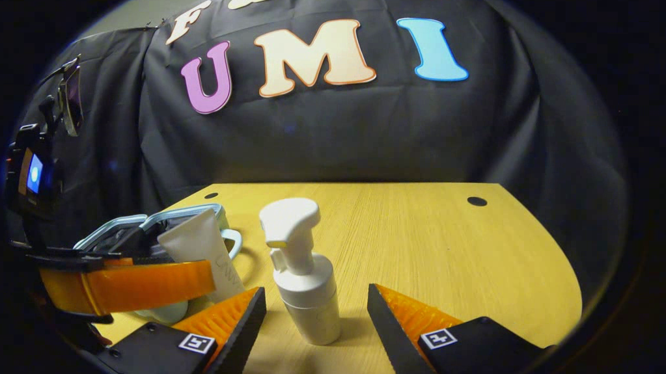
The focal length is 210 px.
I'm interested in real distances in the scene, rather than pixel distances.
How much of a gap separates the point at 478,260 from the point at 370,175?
472mm

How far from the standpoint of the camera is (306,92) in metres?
0.61

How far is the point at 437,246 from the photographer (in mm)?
333

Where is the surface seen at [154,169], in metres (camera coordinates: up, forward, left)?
(0.139, 0.868, 1.013)

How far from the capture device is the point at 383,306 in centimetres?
10.8

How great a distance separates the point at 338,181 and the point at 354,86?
1.207 feet

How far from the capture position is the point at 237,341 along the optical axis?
66 mm

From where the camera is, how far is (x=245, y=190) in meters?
0.72

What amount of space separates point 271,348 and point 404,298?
0.604 feet

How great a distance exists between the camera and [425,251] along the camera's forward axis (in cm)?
32.6

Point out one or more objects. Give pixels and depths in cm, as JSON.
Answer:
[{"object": "upright pump bottle", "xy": [302, 272], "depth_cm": 13.0}]

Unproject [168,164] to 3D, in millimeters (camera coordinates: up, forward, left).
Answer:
(152, 844, 855)

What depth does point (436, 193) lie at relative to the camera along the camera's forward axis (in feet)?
1.82

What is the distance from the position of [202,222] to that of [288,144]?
573mm

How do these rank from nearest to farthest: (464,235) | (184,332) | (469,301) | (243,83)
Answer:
(184,332) < (469,301) < (464,235) < (243,83)

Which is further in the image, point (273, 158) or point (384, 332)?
point (273, 158)

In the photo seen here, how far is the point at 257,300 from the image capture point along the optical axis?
0.11 meters

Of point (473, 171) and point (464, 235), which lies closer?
point (464, 235)
